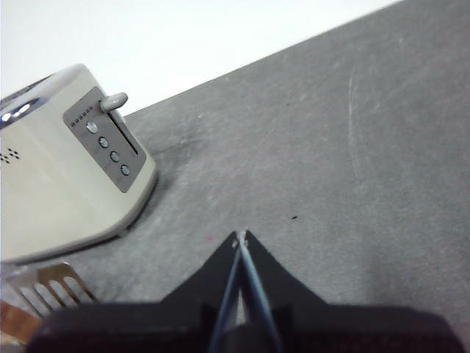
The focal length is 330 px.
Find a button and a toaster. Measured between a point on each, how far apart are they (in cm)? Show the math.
Button: at (92, 127), depth ≈ 37.0 cm
Toaster: at (59, 176), depth ≈ 34.4 cm
Gap across the image ≈ 5.9 cm
Depth gap = 37.0 − 34.4 = 2.6 cm
Total distance = √(gap across the image² + depth gap²) = √(5.9² + 2.6²) = 6.4 cm
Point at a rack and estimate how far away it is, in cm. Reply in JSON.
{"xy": [55, 290], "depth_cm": 34.3}
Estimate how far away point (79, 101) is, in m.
0.363
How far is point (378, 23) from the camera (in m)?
0.608
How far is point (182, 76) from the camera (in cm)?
78.2
